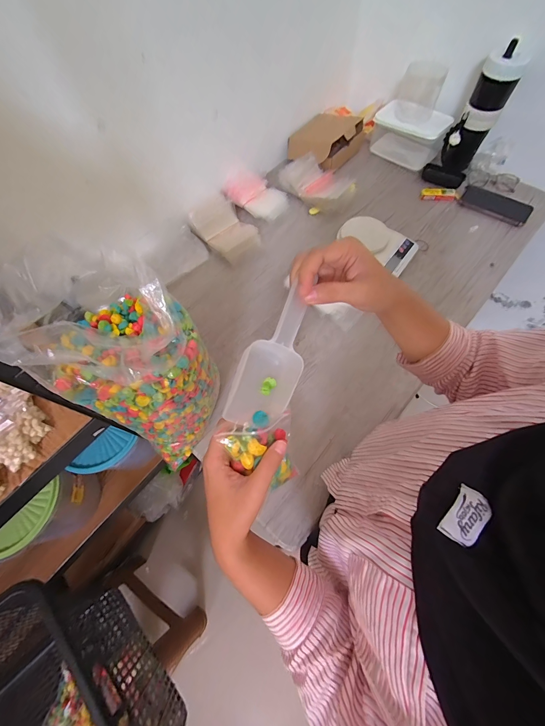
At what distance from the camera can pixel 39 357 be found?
223 mm

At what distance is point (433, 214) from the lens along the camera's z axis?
0.744 m

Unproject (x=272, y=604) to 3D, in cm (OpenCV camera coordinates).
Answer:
(0.0, 21.7, 26.1)

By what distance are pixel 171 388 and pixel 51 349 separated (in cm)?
13.3

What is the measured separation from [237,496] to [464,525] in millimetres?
171

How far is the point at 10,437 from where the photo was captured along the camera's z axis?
447 mm

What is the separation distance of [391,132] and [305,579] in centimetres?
109.6

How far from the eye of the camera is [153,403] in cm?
34.0

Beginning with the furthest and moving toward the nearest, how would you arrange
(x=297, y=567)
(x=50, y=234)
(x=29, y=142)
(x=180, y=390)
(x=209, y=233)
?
(x=209, y=233)
(x=50, y=234)
(x=29, y=142)
(x=180, y=390)
(x=297, y=567)

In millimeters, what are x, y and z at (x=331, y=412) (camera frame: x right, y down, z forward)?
(107, 89, 529)

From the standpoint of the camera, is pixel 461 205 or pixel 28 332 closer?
pixel 28 332

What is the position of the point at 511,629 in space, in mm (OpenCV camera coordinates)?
(111, 123, 135)

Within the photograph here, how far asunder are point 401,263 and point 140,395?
631 millimetres

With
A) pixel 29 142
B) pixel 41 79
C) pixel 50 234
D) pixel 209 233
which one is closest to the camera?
pixel 41 79

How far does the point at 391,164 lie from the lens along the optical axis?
843mm

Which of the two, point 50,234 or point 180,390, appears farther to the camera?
point 50,234

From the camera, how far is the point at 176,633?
917 millimetres

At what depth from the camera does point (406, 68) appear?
0.722 meters

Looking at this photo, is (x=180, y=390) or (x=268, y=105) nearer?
(x=180, y=390)

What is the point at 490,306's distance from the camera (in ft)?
3.709

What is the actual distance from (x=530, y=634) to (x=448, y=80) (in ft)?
3.481

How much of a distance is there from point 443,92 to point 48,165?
3.161 ft

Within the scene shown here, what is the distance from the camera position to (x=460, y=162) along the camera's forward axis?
827mm
